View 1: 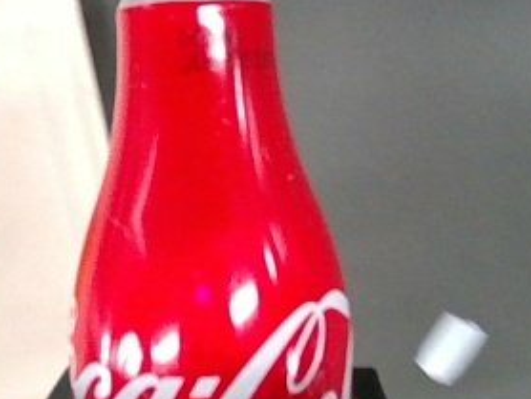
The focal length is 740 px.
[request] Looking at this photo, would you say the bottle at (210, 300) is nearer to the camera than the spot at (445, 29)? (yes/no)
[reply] yes
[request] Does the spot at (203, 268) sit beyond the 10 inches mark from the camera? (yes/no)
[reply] no
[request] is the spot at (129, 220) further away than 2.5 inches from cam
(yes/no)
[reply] yes
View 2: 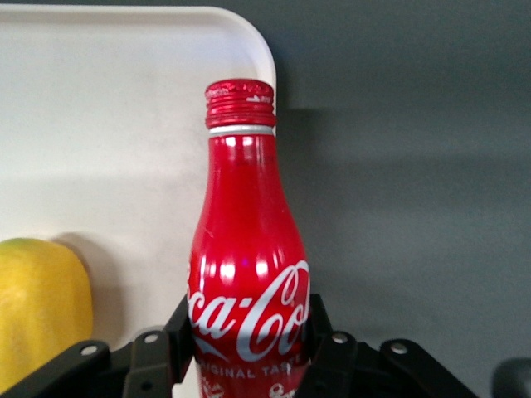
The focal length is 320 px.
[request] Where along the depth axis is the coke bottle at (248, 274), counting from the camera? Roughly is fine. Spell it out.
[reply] four inches
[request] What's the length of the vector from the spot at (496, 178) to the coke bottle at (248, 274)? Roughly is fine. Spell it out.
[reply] six inches
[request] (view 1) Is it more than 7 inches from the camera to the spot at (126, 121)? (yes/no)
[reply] no
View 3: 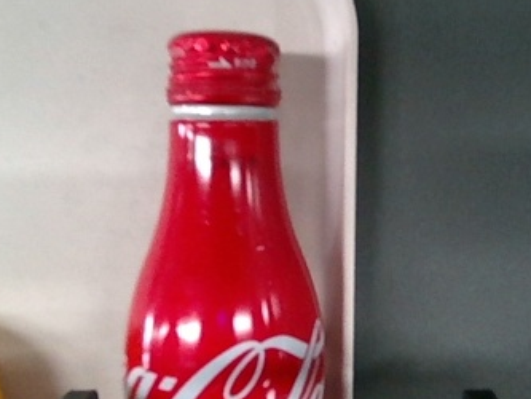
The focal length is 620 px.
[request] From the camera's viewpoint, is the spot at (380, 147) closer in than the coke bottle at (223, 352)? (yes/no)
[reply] no
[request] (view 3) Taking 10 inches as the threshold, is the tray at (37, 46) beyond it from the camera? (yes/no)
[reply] no
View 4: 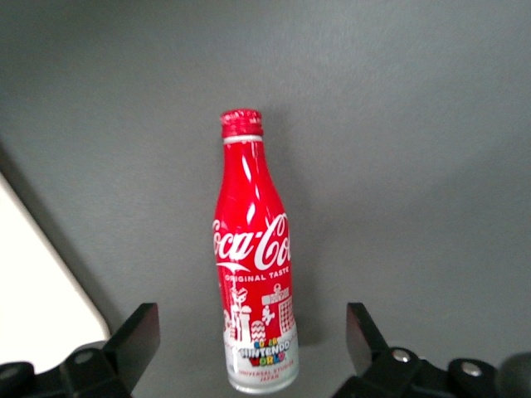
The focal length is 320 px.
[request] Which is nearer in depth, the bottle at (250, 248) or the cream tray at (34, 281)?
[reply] the bottle
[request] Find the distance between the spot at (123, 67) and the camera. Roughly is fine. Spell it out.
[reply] ten inches
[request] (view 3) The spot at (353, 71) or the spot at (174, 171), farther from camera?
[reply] the spot at (353, 71)
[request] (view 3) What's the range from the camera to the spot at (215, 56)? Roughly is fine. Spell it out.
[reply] six inches
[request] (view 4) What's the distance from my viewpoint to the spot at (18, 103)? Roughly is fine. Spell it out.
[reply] ten inches
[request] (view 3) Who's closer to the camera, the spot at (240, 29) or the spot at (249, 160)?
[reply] the spot at (249, 160)
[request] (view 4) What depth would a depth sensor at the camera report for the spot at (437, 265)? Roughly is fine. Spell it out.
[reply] ten inches
